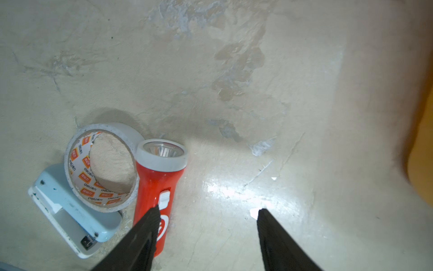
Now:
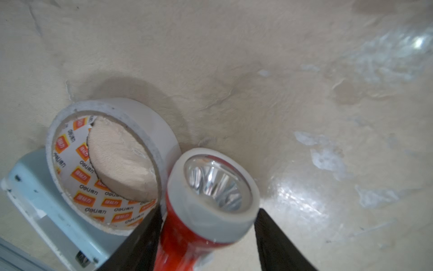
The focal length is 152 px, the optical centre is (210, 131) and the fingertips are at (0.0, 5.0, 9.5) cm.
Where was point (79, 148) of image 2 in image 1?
[84, 159]
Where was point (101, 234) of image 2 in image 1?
[99, 214]
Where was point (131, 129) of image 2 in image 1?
[117, 136]
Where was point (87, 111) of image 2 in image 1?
[92, 129]
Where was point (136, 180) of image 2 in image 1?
[122, 174]
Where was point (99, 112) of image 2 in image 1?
[99, 129]
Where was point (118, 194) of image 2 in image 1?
[110, 190]
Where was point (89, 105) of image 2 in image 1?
[93, 126]
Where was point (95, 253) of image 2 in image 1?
[95, 228]
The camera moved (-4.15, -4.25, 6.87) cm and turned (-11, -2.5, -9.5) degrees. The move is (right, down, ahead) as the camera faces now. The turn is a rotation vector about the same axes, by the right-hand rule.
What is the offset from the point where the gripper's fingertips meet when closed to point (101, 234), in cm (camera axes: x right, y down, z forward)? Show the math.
Match in image 1: (99, 214)
Lens distortion: small
Corrected for the turn = (99, 214) rotated by (11, 2.5, 9.5) degrees = (107, 161)
Disparity in y = 161 − 234 = -73 px
Pixels from centre = 161 − 131 = 30 px
Depth = (focal length × move down − pixels from centre × move ahead) / disparity = (152 × (-4.25) − 30 × 6.87) / (-73) = (-646 − 206.1) / (-73) = -852.1 / (-73) = 11.7 cm
Right of the camera ≈ -8.4 cm
Down from the camera ≈ 7.5 cm
Offset = (right, down, depth) − fingertips = (-8.4, 7.5, 11.7) − (0.0, 5.0, 9.5) = (-8.4, 2.5, 2.2) cm
Between the fingers? no
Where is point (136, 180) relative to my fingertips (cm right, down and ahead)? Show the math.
Match in image 1: (122, 174)
Lens distortion: small
Corrected for the turn = (122, 174) rotated by (11, 2.5, 9.5) degrees = (130, 130)
Disparity in y = 130 − 180 = -50 px
Pixels from centre = 130 − 131 = -1 px
Depth = (focal length × move down − pixels from centre × move ahead) / disparity = (152 × (-4.25) − (-1) × 6.87) / (-50) = (-646 − (-6.87)) / (-50) = -639.13 / (-50) = 12.8 cm
Right of the camera ≈ -6.2 cm
Down from the camera ≈ 3.9 cm
Offset = (right, down, depth) − fingertips = (-6.2, 3.9, 12.8) − (0.0, 5.0, 9.5) = (-6.2, -1.1, 3.3) cm
Between the fingers? no
